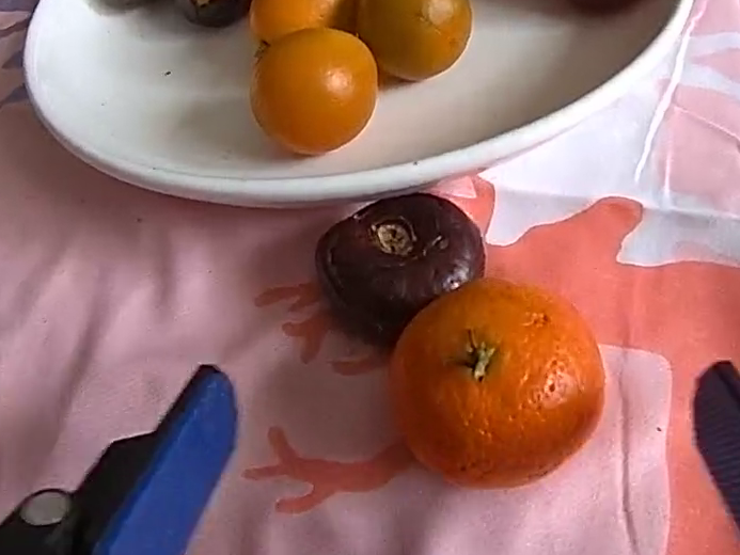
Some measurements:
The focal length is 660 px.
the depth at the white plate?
around 0.216 metres
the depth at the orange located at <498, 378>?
around 0.118 metres
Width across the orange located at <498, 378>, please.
around 0.043 metres
